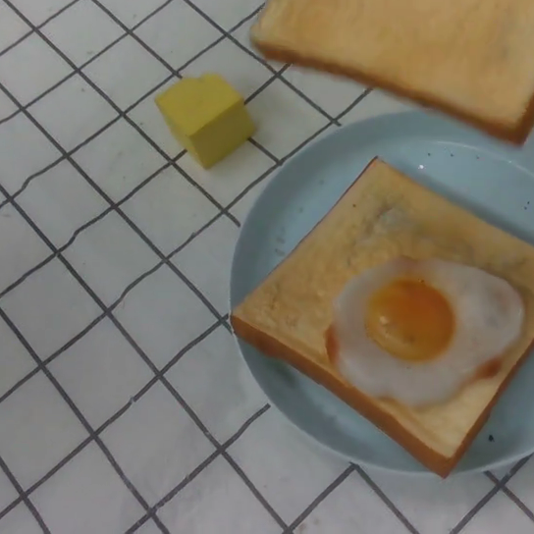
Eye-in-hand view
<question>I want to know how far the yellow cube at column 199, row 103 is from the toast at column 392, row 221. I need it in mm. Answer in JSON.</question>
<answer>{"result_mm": 122}</answer>
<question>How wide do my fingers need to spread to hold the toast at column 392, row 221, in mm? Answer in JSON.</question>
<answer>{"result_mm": 113}</answer>
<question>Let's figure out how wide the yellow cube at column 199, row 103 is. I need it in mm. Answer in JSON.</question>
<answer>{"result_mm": 40}</answer>
